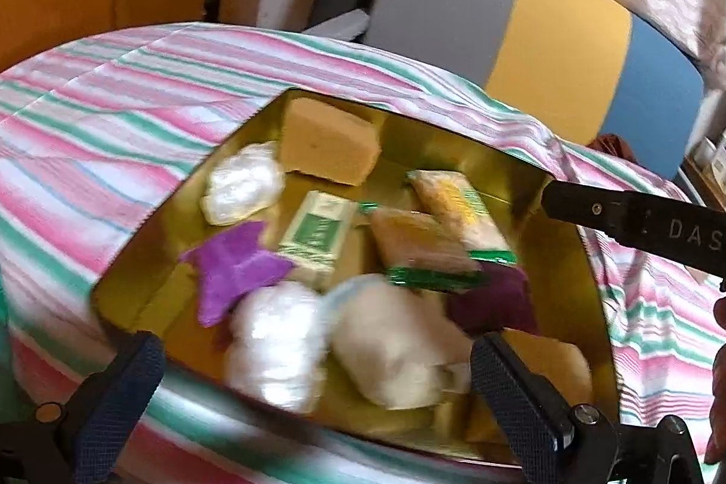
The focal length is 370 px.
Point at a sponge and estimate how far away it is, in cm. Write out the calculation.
Pixel: (326, 142)
Opposite edges: (282, 131), (379, 153)
Span in pixels = √((379 − 282)² + (153 − 131)²) = 99 px
Actual span ≈ 8.0 cm
Depth = focal length × actual span / span in pixels = 370 × 8.0 / 99 = 29.9 cm
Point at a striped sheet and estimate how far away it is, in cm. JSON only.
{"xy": [67, 148], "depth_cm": 28.3}
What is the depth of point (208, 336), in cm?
19.1
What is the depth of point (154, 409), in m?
0.153
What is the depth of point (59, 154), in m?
0.275
